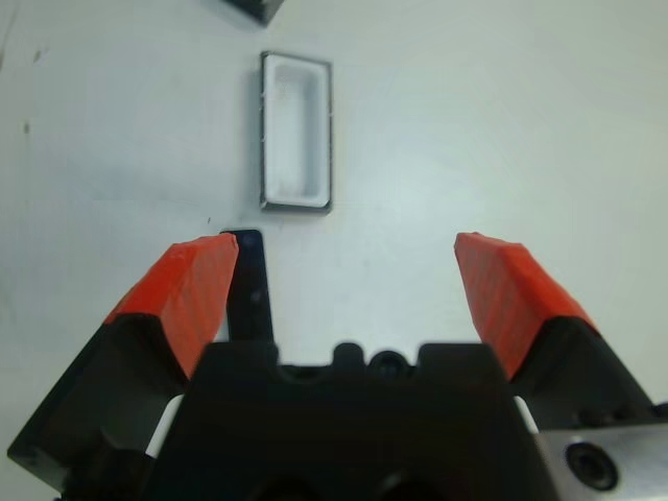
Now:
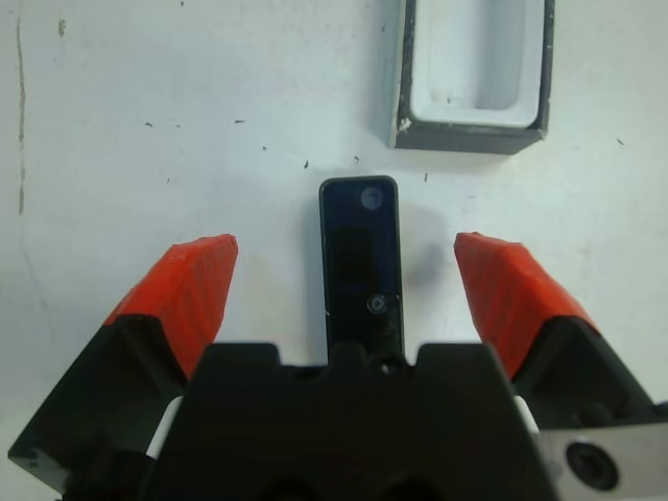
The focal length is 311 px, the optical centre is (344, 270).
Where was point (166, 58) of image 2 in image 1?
[113, 155]
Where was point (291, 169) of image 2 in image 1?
[199, 223]
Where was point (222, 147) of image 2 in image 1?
[154, 210]
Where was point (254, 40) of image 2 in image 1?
[173, 148]
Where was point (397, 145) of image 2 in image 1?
[262, 211]
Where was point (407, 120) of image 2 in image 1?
[265, 202]
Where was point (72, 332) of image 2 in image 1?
[39, 335]
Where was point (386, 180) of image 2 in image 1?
[256, 231]
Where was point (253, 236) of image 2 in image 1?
hidden
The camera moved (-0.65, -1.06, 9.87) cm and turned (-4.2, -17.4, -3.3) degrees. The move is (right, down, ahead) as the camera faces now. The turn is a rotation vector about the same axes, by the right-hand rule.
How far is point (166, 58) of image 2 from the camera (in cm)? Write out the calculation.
Same point in image 1: (113, 155)
Lens distortion: small
With the camera's turn undone = (113, 155) rotated by (4.2, 17.4, 3.3) degrees = (238, 139)
Disparity in y = 139 - 58 = 81 px
Pixels from centre = 139 - 270 = -131 px
Depth = (focal length * move down - pixels from centre * move ahead) / disparity = (311 * (-1.06) - (-131) * 9.87) / 81 = (-329.66 - (-1292.97)) / 81 = 963.31 / 81 = 11.9 cm
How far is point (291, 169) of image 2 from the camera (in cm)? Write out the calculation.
Same point in image 1: (199, 223)
Lens distortion: small
With the camera's turn undone = (199, 223) rotated by (4.2, 17.4, 3.3) degrees = (305, 199)
Disparity in y = 199 - 169 = 30 px
Pixels from centre = 199 - 270 = -71 px
Depth = (focal length * move down - pixels from centre * move ahead) / disparity = (311 * (-1.06) - (-71) * 9.87) / 30 = (-329.66 - (-700.77)) / 30 = 371.11 / 30 = 12.4 cm
